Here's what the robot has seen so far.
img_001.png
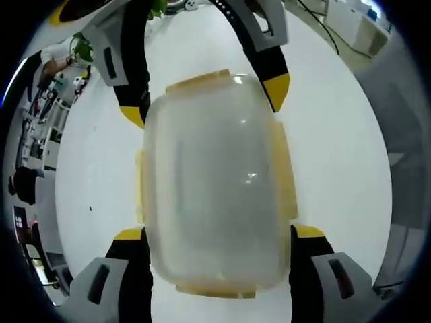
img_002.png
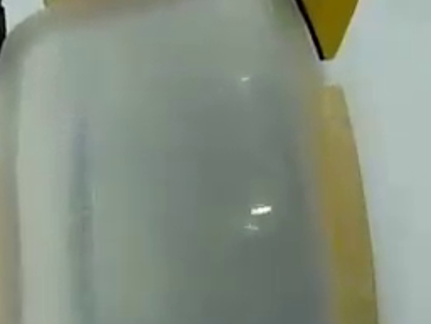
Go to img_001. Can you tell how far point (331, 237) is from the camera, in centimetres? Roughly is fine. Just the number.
12
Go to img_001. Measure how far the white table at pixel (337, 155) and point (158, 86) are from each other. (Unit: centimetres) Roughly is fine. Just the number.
31
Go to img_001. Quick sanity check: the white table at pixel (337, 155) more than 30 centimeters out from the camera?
no
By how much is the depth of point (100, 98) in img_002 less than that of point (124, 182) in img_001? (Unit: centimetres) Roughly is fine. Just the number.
7
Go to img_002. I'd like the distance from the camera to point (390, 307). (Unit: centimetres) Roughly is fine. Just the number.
14
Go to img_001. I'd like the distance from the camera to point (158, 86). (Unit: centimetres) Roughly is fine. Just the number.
22
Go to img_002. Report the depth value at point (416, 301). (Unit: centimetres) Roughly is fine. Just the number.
14
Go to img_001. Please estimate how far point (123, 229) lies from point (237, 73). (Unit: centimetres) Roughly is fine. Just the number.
31
